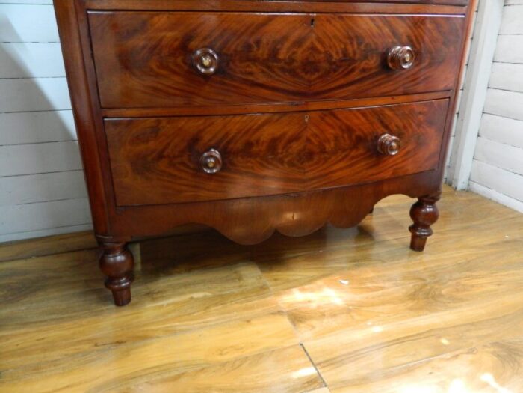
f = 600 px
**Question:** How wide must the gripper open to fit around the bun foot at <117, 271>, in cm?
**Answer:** 7.8

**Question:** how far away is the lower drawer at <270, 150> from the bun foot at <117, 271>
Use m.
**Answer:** 0.522

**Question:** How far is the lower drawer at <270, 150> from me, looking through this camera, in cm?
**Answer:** 157.0

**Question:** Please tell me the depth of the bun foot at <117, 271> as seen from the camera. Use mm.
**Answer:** 1620

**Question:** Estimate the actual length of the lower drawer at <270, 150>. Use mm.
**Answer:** 861

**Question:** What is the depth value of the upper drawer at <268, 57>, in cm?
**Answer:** 148.0

